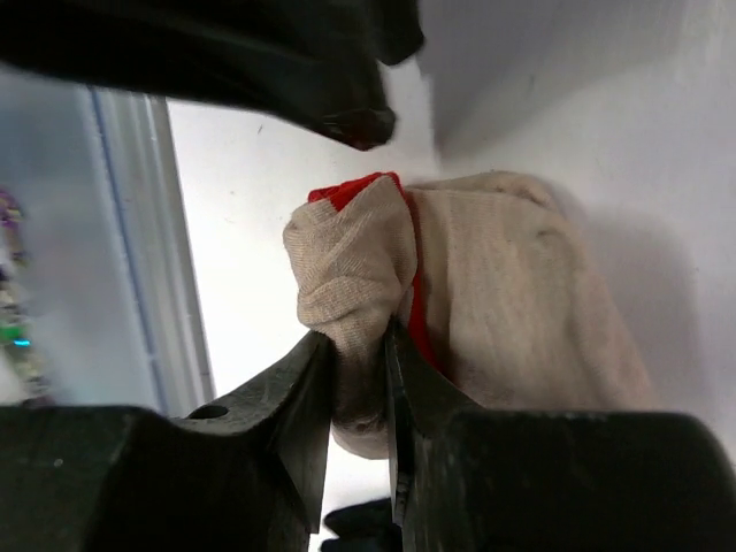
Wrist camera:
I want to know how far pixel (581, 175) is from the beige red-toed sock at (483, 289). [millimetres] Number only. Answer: 37
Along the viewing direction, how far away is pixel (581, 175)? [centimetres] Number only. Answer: 10.9
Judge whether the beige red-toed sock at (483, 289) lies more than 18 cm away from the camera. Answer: No
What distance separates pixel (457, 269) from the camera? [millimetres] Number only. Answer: 128
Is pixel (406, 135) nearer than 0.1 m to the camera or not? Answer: No
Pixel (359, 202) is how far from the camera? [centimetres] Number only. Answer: 11.9
